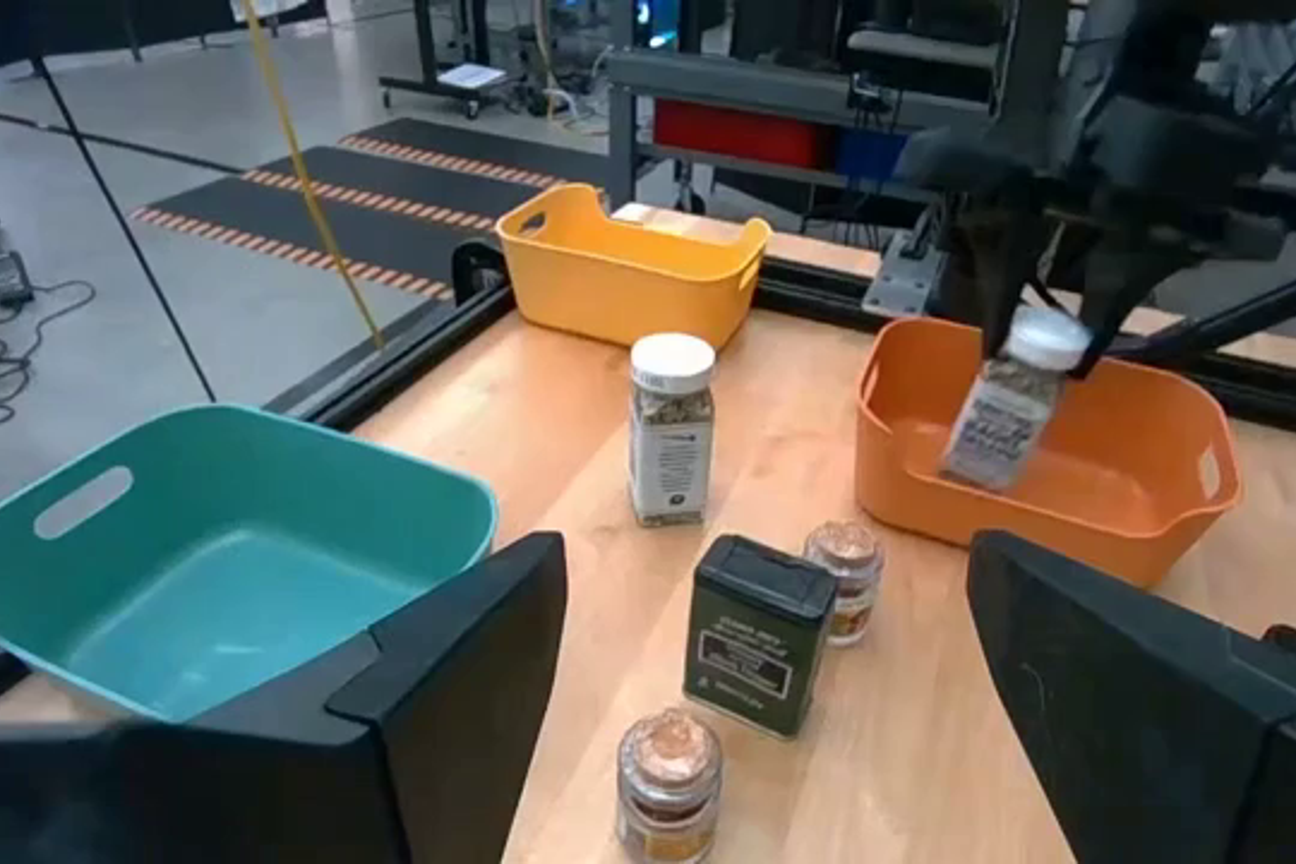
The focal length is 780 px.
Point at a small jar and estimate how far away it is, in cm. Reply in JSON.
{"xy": [668, 752], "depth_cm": 28.4}
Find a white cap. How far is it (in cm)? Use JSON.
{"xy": [673, 356], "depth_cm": 41.2}
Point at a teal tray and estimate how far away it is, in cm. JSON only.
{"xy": [205, 553], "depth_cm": 41.8}
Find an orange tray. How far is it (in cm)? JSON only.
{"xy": [1126, 488], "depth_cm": 50.7}
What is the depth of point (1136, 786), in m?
0.07
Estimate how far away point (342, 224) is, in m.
2.80
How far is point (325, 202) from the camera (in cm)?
295.5
